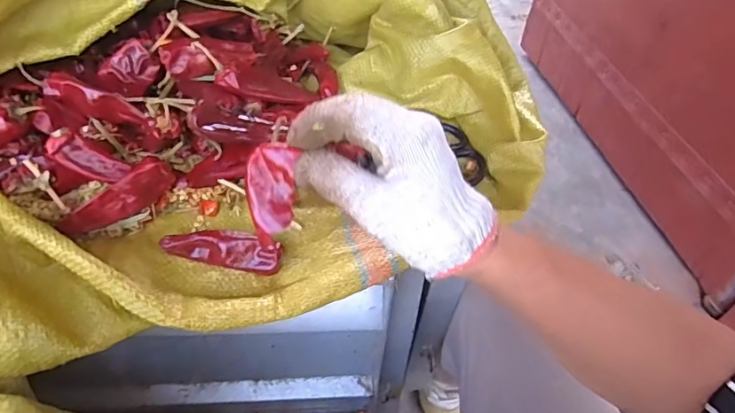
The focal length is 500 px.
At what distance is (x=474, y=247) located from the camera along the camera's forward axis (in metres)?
0.28

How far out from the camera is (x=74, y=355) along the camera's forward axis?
32.9 cm

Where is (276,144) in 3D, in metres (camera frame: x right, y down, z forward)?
(-0.050, -0.034, 0.277)

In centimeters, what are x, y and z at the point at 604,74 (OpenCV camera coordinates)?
(63.4, -35.5, 134.1)

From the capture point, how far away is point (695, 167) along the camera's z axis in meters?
1.11

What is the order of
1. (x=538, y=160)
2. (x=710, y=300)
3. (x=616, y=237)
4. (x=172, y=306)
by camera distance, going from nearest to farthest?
(x=172, y=306), (x=538, y=160), (x=710, y=300), (x=616, y=237)

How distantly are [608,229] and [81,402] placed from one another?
3.860 ft

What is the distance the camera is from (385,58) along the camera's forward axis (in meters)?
0.54

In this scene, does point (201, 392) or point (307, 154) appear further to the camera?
point (201, 392)

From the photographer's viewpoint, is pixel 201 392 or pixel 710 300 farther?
pixel 710 300

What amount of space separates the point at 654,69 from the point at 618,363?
110.0cm

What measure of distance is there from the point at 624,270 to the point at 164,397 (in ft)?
2.57

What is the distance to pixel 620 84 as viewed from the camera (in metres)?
1.30

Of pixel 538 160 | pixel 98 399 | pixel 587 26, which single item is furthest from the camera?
pixel 587 26

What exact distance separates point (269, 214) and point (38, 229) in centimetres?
16.8

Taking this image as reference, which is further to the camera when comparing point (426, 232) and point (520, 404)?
point (520, 404)

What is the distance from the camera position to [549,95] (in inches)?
62.10

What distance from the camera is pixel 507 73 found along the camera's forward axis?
56.9 centimetres

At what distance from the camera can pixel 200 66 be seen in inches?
17.03

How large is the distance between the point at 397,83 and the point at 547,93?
121.2cm

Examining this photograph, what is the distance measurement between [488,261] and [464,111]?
0.26m

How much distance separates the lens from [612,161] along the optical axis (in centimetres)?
135.5

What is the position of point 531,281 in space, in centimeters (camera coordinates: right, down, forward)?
(9.7, 4.4, 29.8)
